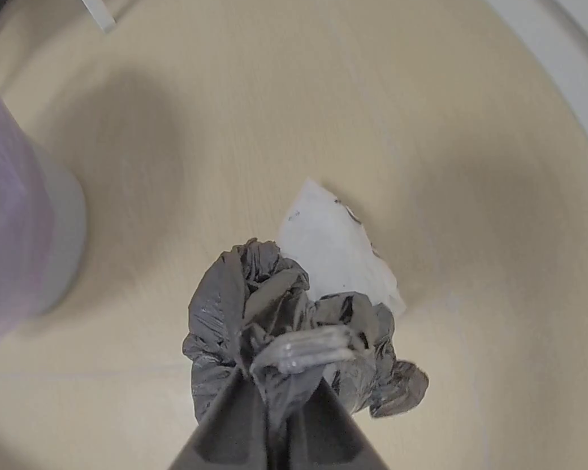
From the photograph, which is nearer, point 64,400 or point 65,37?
point 64,400

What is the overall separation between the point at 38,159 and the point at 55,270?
0.337 ft

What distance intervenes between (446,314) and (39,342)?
1.298 feet

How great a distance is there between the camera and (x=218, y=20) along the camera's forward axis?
0.327 m

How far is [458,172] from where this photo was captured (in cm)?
25.6

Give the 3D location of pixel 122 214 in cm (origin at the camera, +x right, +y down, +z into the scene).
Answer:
(-17.3, -1.7, 26.7)

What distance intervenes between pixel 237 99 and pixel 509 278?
1.053ft

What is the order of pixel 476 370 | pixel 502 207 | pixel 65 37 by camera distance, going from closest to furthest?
1. pixel 476 370
2. pixel 502 207
3. pixel 65 37

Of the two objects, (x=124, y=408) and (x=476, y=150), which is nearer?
(x=124, y=408)

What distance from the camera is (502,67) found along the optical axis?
0.284 metres

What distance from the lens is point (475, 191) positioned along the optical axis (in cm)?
25.1

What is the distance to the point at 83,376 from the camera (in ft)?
0.750

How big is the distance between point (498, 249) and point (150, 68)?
44.2 cm

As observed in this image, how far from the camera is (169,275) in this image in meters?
0.249

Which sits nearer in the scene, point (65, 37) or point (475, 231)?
point (475, 231)

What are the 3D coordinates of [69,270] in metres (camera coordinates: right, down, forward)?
(-0.216, 0.040, 0.239)

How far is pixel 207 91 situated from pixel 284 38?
0.389 feet

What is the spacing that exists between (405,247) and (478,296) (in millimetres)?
78

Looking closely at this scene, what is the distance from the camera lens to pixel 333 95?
0.284 metres

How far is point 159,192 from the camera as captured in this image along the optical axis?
0.270 metres

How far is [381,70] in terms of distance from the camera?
28.9cm

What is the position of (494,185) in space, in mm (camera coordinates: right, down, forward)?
(195, -44, 251)

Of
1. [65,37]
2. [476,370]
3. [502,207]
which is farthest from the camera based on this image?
[65,37]
